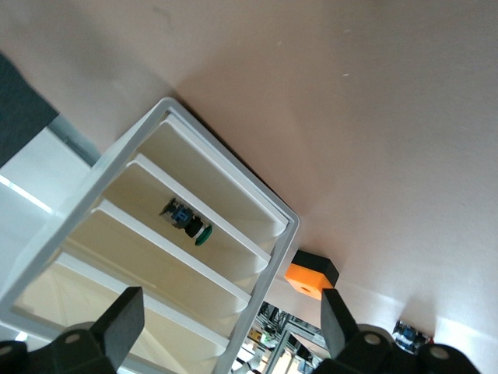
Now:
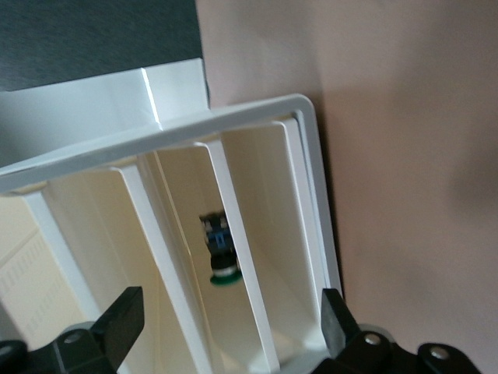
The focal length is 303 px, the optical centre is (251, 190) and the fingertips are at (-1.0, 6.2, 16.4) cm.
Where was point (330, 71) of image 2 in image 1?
[169, 75]
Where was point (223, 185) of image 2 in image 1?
[161, 176]
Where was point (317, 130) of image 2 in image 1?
[187, 111]
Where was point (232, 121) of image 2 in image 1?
[136, 140]
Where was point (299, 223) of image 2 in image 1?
[223, 173]
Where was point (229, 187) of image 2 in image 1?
[164, 175]
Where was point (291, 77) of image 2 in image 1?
[149, 92]
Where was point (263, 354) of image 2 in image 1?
[259, 259]
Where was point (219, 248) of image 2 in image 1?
[185, 221]
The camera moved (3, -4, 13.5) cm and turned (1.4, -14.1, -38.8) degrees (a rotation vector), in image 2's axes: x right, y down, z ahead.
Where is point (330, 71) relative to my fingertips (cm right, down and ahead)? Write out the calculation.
Match in image 1: (169, 75)
Lens distortion: small
With the camera's turn undone = (169, 75) rotated by (-1.4, 14.1, 38.8) degrees = (326, 82)
Shift in y = 82 - 71 = 11 px
Pixels from centre = 82 - 190 = -108 px
Depth = (focal length × move down - pixels from centre × move ahead) / shift = (303 × (-4) - (-108) × 13.5) / 11 = (-1212 - (-1458)) / 11 = 246 / 11 = 22.4 cm
Right of the camera = (x - centre x) × depth / focal length = (330 - 251) × 22.4 / 303 = 5.8 cm
Down from the camera = (y - centre y) × depth / focal length = (71 - 190) × 22.4 / 303 = -8.8 cm
From the fingertips = (right, down, depth) - fingertips = (5.8, -8.8, 22.4) - (-1.0, 6.2, 16.4) = (6.8, -15.0, 6.0) cm
Between the fingers? no
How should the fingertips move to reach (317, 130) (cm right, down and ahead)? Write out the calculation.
Match in image 1: (187, 111)
Lens distortion: small
With the camera's turn undone = (187, 111) rotated by (-1.4, 14.1, 38.8) degrees = (318, 120)
Shift in y = 120 - 130 = -10 px
Pixels from centre = 120 - 190 = -70 px
Depth = (focal length × move down - pixels from centre × move ahead) / shift = (303 × (-4) - (-70) × 13.5) / (-10) = (-1212 - (-945)) / (-10) = -267 / (-10) = 26.7 cm
Right of the camera = (x - centre x) × depth / focal length = (317 - 251) × 26.7 / 303 = 5.8 cm
Down from the camera = (y - centre y) × depth / focal length = (130 - 190) × 26.7 / 303 = -5.3 cm
From the fingertips = (right, down, depth) - fingertips = (5.8, -5.3, 26.7) - (-1.0, 6.2, 16.4) = (6.8, -11.5, 10.3) cm
Between the fingers? no
